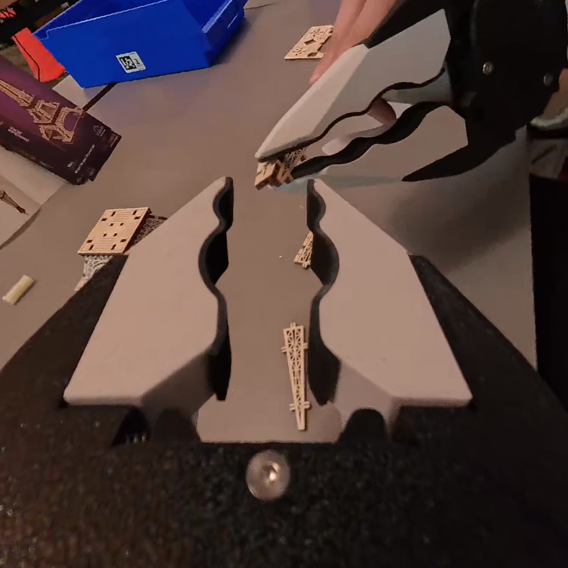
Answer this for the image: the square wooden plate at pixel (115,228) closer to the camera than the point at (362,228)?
No
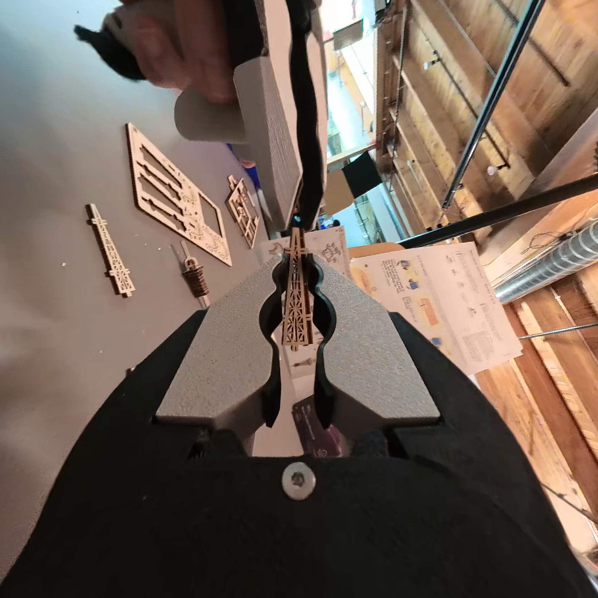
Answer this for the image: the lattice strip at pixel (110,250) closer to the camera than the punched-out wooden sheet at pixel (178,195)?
Yes
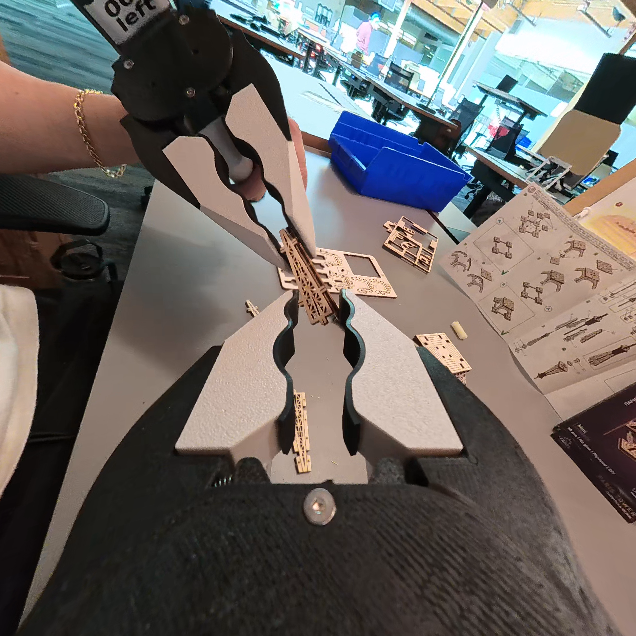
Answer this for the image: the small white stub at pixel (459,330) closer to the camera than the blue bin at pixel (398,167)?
Yes
